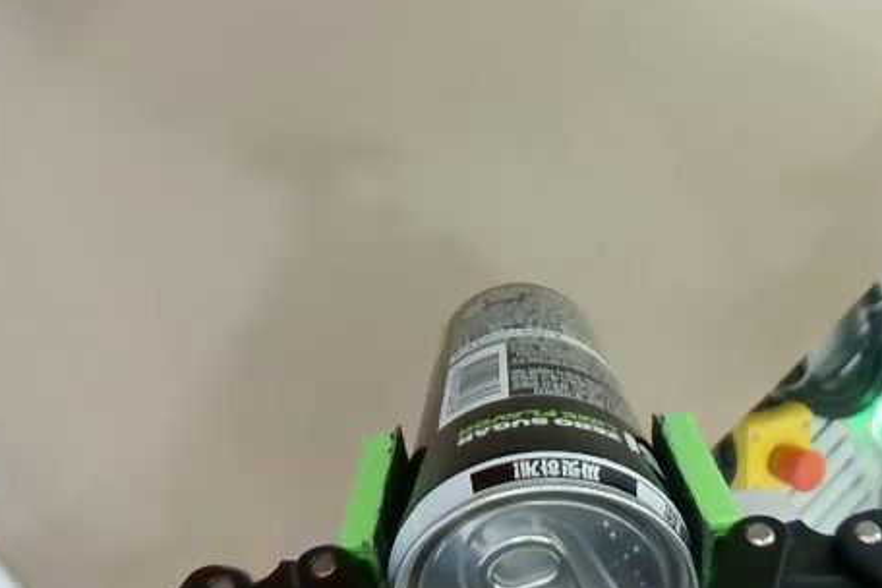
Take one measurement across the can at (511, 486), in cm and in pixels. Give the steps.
Physical size ≈ 4.1 cm
Opposite edges: (414, 486), (662, 486)
Size in the image = 662 - 414 = 248 px
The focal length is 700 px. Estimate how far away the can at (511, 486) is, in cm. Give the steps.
Depth = focal length · physical size / size in the image = 700 · 4.1 / 248 = 11.6 cm
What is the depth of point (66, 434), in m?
0.34
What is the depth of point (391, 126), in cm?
39.9
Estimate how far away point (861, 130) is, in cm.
50.6
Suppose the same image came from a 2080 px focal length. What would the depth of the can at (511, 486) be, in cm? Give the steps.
Depth = focal length · physical size / size in the image = 2080 · 4.1 / 248 = 34.4 cm
